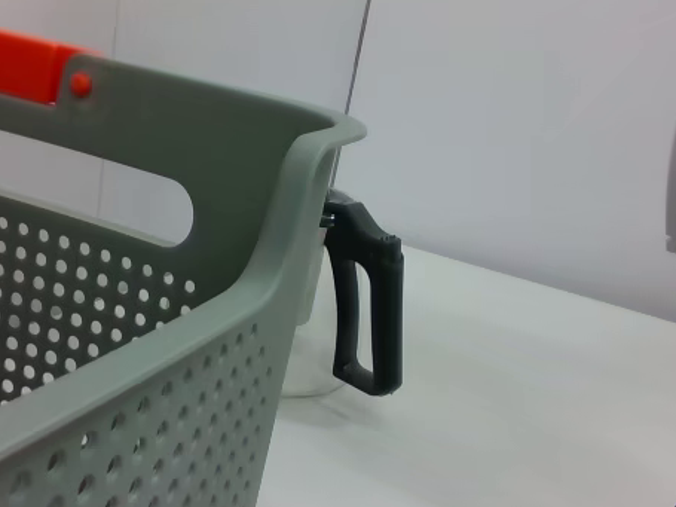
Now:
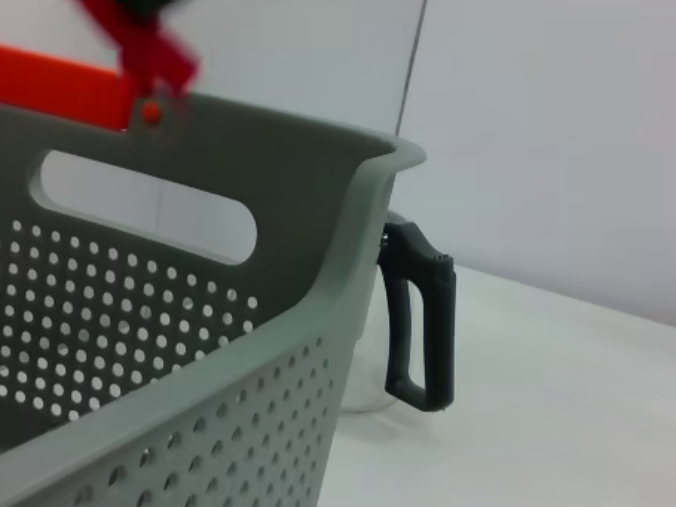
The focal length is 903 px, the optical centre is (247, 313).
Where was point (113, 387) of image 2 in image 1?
[46, 375]
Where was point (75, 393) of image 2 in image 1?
[6, 382]
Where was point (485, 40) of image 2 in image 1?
[434, 17]
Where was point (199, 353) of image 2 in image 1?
[135, 338]
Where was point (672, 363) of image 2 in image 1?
[618, 343]
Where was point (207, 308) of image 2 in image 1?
[143, 292]
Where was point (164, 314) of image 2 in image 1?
[98, 299]
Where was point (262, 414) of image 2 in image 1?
[191, 406]
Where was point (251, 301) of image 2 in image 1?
[189, 284]
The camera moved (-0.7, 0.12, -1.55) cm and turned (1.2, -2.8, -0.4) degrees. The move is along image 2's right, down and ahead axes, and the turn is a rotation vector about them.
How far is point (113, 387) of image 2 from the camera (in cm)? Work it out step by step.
Match in image 1: (46, 375)
Lens distortion: small
Without the rotation = (46, 375) rotated by (-1.2, 2.8, 0.4) degrees = (91, 392)
Shift in x = 91 - 113 = -22 px
Pixels from centre = 91 - 247 = -156 px
Depth = (focal length * move right - pixels from centre * move ahead) / shift = (903 * (-0.7) - (-156) * (-1.55)) / (-22) = (-632.1 - 241.8) / (-22) = -873.9 / (-22) = 39.7 cm
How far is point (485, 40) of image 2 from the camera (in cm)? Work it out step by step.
Match in image 1: (434, 17)
Lens distortion: small
Without the rotation = (434, 17) rotated by (-1.2, 2.8, 0.4) degrees = (481, 36)
Shift in x = 481 - 485 = -4 px, too small to triangulate
Depth ~ 85.0 cm
